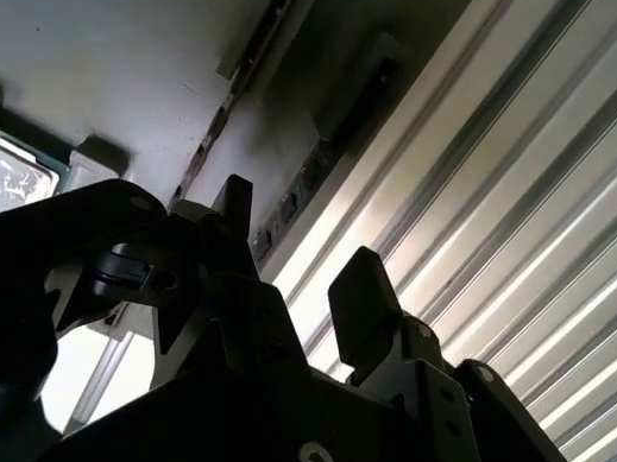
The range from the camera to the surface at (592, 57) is 6.7 in.
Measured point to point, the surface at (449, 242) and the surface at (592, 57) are 3.2 in apart.
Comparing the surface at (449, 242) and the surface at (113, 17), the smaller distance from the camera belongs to the surface at (113, 17).
